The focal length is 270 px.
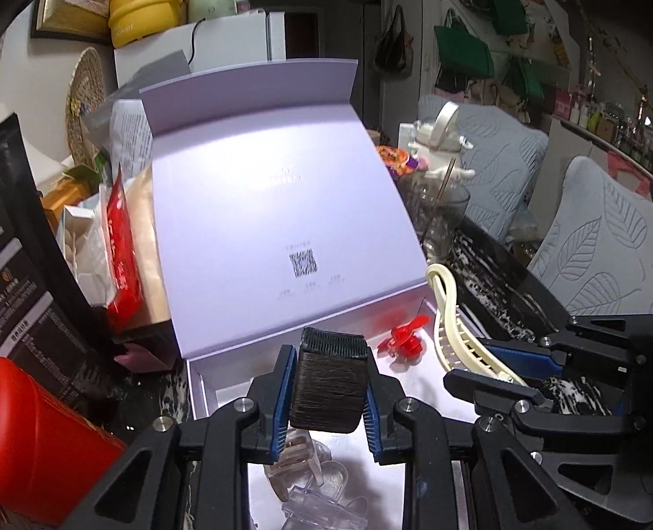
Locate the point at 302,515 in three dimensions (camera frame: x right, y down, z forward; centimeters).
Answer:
(-1.5, 16.4, 12.0)

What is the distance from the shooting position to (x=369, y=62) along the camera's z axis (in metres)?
2.178

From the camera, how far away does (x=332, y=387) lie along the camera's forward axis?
84 millimetres

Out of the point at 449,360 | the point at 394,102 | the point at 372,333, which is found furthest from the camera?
the point at 394,102

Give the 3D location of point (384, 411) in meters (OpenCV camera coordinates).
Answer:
(0.018, 0.045, 0.074)

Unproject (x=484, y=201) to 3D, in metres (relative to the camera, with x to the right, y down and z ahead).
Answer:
(0.391, -0.164, 0.578)

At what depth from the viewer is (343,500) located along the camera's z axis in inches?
5.47

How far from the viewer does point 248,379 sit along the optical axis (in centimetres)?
21.2

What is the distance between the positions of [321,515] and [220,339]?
14.7 centimetres

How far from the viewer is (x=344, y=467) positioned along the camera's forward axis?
15.7 cm

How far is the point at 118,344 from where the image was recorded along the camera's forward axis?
0.611 ft

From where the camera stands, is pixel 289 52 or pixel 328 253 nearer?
pixel 328 253

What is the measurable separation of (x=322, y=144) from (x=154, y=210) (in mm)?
167

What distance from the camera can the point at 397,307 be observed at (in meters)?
0.234

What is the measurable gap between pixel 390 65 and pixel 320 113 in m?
1.922

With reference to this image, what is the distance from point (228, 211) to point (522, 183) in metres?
0.612

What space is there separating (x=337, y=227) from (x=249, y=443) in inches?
7.29

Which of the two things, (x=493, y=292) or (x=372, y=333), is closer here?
(x=372, y=333)

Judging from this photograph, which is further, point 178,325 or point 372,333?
point 372,333

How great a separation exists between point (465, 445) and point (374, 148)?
0.268 metres

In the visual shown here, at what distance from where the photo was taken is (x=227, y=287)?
193mm

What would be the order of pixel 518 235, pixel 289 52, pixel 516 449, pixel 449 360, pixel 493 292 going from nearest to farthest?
pixel 516 449 < pixel 449 360 < pixel 493 292 < pixel 518 235 < pixel 289 52

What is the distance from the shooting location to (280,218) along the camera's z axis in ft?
0.709
